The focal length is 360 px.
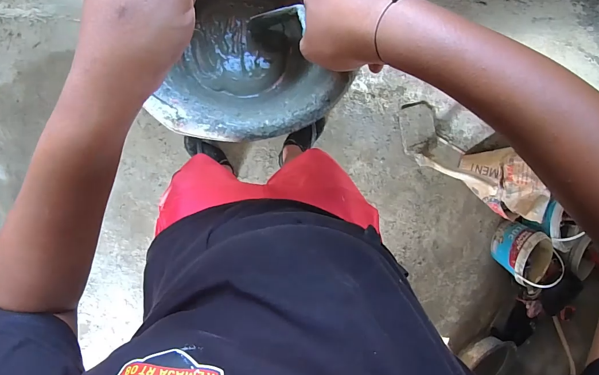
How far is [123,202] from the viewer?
48.38 inches

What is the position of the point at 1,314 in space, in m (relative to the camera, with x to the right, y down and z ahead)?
(-0.240, 0.103, 0.199)

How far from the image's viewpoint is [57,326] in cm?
22.9

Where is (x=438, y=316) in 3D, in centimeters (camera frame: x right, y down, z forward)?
(79.6, 67.0, 175.7)

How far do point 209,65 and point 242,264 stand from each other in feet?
1.151

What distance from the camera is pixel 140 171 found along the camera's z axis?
1.212 metres

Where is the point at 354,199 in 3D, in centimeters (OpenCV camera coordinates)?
(9.9, 2.0, 62.9)

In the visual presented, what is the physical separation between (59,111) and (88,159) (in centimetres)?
3.3

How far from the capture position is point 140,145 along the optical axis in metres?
1.193

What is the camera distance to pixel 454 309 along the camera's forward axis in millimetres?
1759

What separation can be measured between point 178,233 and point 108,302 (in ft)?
3.715

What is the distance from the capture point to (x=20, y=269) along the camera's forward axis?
199 millimetres

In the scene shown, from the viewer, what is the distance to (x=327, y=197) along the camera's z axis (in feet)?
1.961

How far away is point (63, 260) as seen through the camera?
222 mm

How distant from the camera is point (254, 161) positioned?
1.316 m

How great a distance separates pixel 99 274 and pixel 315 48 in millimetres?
1363
